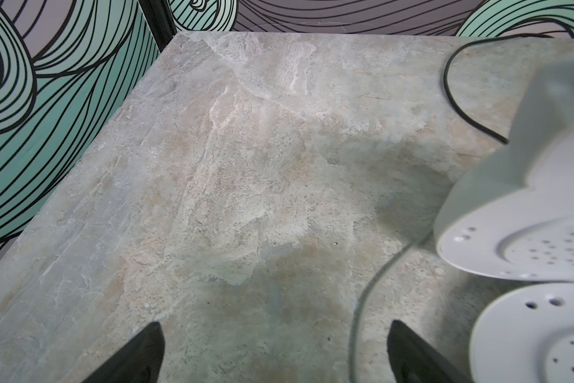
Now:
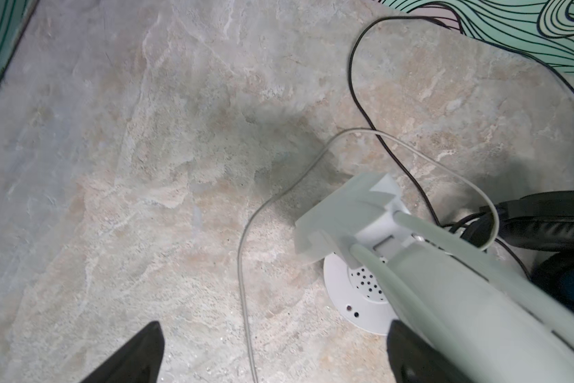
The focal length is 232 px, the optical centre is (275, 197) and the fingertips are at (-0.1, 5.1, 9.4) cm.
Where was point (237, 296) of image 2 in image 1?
out of view
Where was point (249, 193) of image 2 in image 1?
[350, 254]
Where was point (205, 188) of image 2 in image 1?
[283, 253]
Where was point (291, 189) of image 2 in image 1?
[420, 244]
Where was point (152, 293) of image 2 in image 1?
out of view
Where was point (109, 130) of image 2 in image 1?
[168, 191]
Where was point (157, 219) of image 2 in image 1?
[215, 303]
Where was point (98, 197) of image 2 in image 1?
[142, 274]
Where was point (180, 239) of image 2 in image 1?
[249, 338]
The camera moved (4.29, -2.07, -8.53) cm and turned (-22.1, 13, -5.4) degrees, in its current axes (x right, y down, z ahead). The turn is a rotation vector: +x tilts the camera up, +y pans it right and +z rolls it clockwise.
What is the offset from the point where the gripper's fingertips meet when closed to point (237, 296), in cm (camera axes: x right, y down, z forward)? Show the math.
Same point in image 1: out of view, so can't triangulate
Depth ≈ 24.0 cm
Right of the camera ≈ -3.8 cm
Down from the camera ≈ 9.5 cm
From the fingertips = (right, down, depth) - fingertips = (-3.8, 9.5, 24.0) - (-0.1, 5.1, 9.4) = (-3.7, 4.4, 14.6) cm
Is that point where the fingertips would close? no
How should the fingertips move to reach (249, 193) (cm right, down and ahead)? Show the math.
Same point in image 1: (350, 254)
Lens distortion: small
With the camera's turn undone = (350, 254) rotated by (22.1, -13, 5.4) degrees = (292, 166)
Shift in x = 292 - 249 = 43 px
Pixels from centre = 292 - 275 = 17 px
Depth = (focal length * move right - pixels from centre * move ahead) / shift = (232 * 4.29 - 17 * (-8.53)) / 43 = (995.28 - (-145.01)) / 43 = 1140.29 / 43 = 26.5 cm
Right of the camera = (x - centre x) * depth / focal length = (249 - 275) * 26.5 / 232 = -3.0 cm
Down from the camera = (y - centre y) * depth / focal length = (193 - 197) * 26.5 / 232 = -0.5 cm
From the fingertips = (right, down, depth) - fingertips = (-3.0, -0.5, 26.5) - (-0.1, 5.1, 9.4) = (-2.9, -5.6, 17.1) cm
Is that point where the fingertips would close? no
